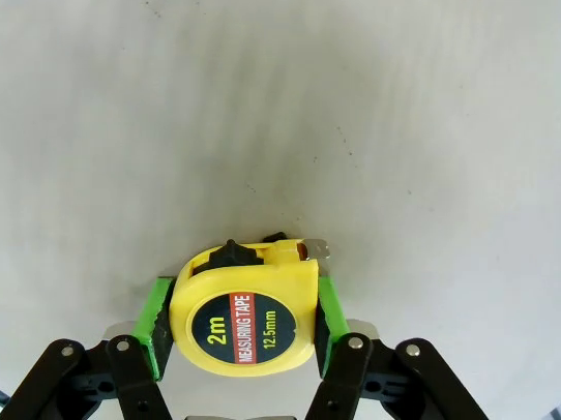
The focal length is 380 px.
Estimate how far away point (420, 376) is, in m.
0.081
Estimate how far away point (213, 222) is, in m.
0.140
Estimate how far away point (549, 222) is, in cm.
14.3
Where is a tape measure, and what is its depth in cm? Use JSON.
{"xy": [244, 298], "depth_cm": 11.8}
